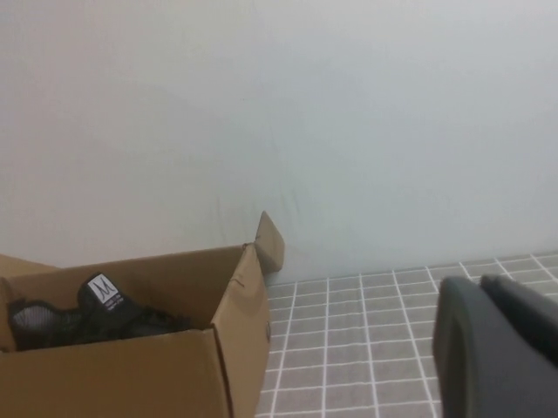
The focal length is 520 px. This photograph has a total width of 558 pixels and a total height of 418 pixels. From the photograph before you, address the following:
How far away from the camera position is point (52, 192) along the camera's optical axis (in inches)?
30.96

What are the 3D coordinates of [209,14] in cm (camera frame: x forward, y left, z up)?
(69.0, 8.1, 26.3)

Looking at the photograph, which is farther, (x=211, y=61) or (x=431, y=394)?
(x=211, y=61)

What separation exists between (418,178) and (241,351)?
1.320 feet

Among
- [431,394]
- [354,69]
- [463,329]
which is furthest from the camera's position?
[354,69]

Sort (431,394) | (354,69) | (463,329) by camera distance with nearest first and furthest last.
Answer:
(463,329), (431,394), (354,69)

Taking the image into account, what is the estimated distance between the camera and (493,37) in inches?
26.34

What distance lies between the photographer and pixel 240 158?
2.454 feet

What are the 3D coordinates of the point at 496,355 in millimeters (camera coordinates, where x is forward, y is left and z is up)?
(77, -33, -21)

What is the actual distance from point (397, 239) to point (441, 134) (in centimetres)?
16.4

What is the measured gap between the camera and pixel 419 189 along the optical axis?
74.6 centimetres

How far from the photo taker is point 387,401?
486 millimetres

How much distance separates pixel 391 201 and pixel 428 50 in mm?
208

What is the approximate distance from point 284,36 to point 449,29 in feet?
0.685

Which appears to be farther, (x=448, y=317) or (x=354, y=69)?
(x=354, y=69)

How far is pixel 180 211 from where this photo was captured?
2.566ft

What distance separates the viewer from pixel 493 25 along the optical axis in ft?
2.179

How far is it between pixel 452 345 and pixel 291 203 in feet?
2.226

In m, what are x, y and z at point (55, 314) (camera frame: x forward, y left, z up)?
(0.577, 0.236, -0.109)

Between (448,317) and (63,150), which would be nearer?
(448,317)

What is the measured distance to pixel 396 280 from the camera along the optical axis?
75.4 cm

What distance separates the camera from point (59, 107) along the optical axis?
29.35 inches

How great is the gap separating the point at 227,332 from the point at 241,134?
373 millimetres
